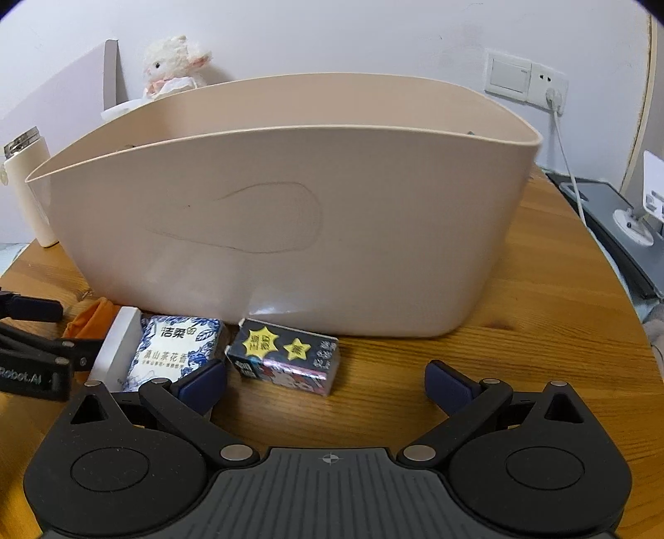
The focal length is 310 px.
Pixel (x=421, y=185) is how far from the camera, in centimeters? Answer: 9.3 centimeters.
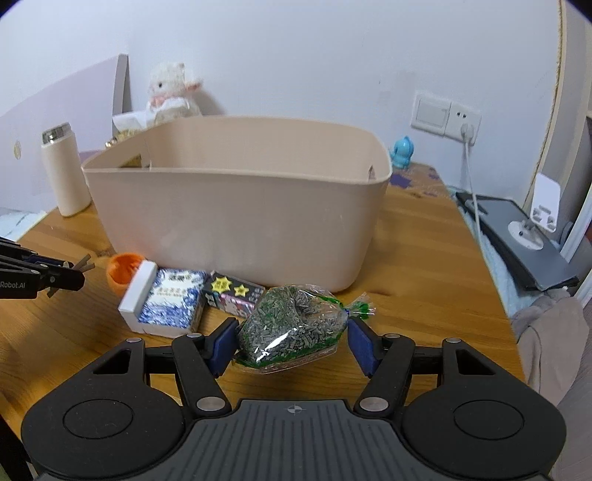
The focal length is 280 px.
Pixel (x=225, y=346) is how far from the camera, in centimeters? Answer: 10.8 centimeters.
